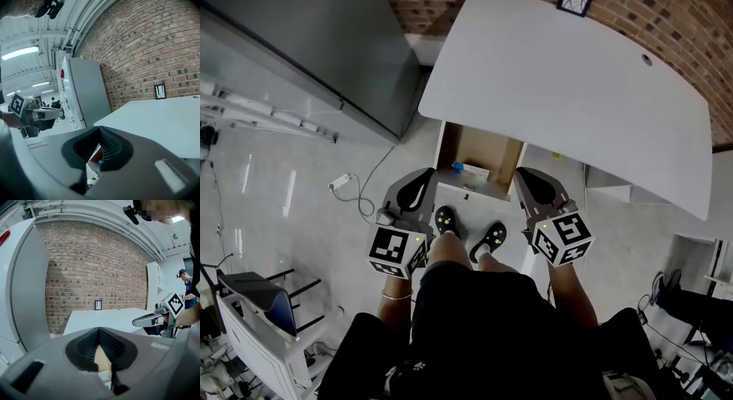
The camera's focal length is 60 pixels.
Camera-to-spot at pixel (141, 270) range in mm? No need to be exact. Use a full sentence.
The spot at pixel (141, 270) lies at roughly 1262 millimetres from the camera.

How far would I have to move to get from the spot at pixel (141, 270) to the spot at pixel (73, 288) in a straight line in mm? No need to be exact. Use a full sentence.
The direct distance between the spot at pixel (141, 270) and the spot at pixel (73, 288) works out to 1647 millimetres.

Tell me how far into the scene the spot at pixel (134, 320) sits, measured from the camera. Report lengths in mm. No need to be exact. Use a full sentence.
The camera sees the spot at pixel (134, 320) at a depth of 194 millimetres.

For this image, determine the depth of the spot at pixel (58, 296). Report lengths in mm. No need to be exact. Use a full sentence.
From the look of it, the spot at pixel (58, 296) is 700 millimetres from the camera.

